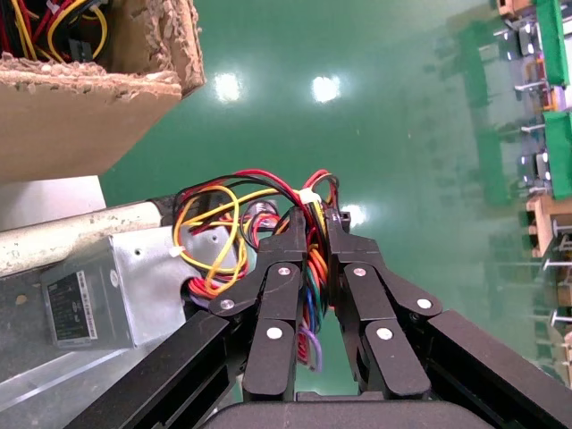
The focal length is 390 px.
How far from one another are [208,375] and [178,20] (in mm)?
223

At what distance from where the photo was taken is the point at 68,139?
23.4 centimetres

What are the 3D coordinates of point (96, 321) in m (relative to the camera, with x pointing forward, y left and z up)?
(0.271, 0.133, -0.075)

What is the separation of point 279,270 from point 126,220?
0.227 meters

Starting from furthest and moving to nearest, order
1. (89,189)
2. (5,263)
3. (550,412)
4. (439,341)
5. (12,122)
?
(89,189)
(5,263)
(12,122)
(439,341)
(550,412)

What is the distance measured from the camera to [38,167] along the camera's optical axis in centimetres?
25.5

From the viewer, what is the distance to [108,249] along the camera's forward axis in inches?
9.47

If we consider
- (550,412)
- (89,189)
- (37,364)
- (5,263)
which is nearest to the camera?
(550,412)

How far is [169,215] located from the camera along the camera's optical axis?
33.4 cm

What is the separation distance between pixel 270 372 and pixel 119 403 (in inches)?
1.13

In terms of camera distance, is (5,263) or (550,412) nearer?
(550,412)

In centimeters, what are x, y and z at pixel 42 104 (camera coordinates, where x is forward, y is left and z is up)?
(18.9, 11.8, 5.4)

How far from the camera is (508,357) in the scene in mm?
81

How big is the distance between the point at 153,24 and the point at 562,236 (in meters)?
6.957

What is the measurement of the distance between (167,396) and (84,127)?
0.196 meters

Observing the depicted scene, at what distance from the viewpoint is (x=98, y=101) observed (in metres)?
0.206

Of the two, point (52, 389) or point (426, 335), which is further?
point (52, 389)

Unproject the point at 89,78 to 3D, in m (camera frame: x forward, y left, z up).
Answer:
(0.194, 0.098, 0.068)

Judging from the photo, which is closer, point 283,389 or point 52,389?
point 283,389

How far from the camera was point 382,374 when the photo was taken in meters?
0.076

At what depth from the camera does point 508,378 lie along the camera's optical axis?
76 mm

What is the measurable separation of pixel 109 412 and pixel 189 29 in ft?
0.759

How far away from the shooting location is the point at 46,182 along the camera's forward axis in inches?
15.81
